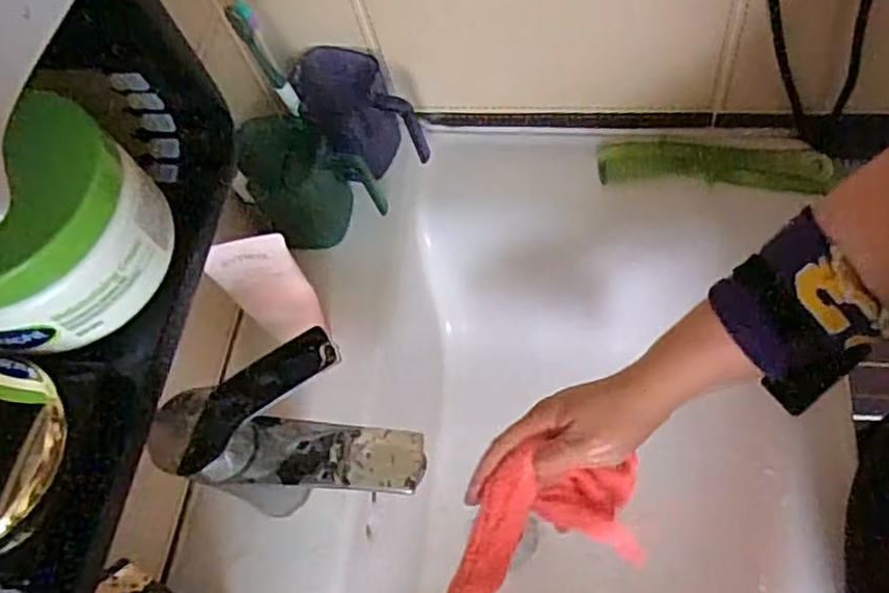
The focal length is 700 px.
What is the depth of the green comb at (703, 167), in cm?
64.6
